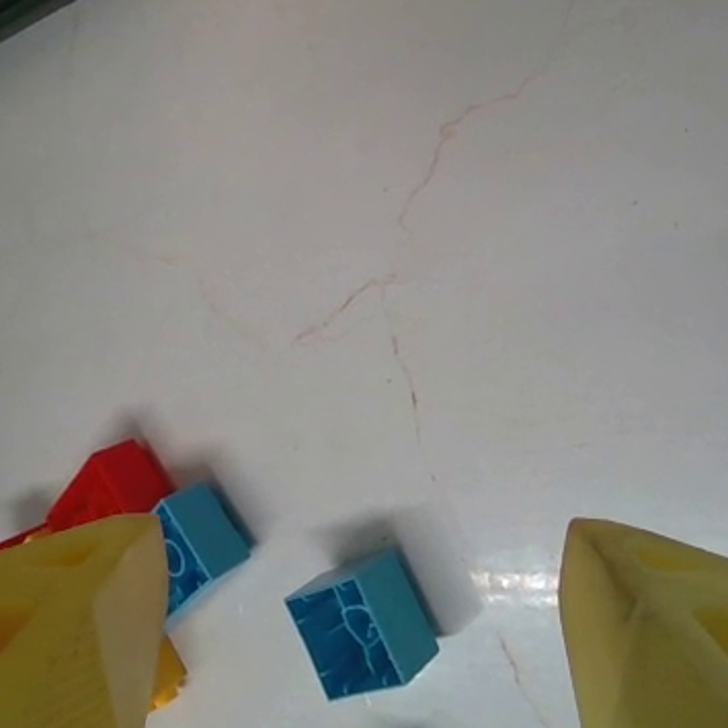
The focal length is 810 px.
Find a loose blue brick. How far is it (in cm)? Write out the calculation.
Location: (361, 626)
Opposite edges: (308, 654), (424, 601)
Size in pixels = √((424 - 308)² + (654 - 601)²) = 128 px
Actual size ≈ 3.8 cm
Depth = focal length · actual size / size in pixels = 810 · 3.8 / 128 = 24.0 cm
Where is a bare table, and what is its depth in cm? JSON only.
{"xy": [685, 187], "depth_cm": 17.9}
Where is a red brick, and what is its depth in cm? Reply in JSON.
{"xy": [113, 484], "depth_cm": 28.5}
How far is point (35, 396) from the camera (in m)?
0.346
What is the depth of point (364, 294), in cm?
23.5
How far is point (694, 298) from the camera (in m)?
0.181
